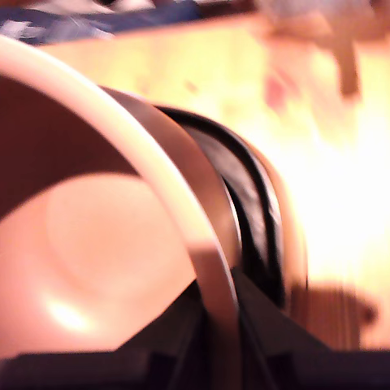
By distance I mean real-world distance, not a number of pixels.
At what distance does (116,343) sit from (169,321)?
0.101 meters

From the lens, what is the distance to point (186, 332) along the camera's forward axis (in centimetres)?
8.8

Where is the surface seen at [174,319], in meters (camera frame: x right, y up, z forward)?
(-0.005, -0.032, 0.094)

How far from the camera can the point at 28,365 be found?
0.058m

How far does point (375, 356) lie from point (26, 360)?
54mm

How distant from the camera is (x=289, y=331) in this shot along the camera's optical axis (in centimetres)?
8.6

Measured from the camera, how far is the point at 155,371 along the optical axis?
64mm

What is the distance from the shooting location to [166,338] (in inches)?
3.38

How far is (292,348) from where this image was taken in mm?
78

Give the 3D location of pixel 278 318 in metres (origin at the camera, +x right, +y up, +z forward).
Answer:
(0.021, -0.031, 0.092)

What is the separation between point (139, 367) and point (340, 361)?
0.099ft

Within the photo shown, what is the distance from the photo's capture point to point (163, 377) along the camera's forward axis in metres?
0.068

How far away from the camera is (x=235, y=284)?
0.379 ft

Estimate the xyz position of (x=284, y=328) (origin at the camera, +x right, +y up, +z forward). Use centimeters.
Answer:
(2.1, -3.2, 8.7)

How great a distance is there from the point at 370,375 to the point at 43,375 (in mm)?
48

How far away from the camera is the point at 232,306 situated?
10.0cm
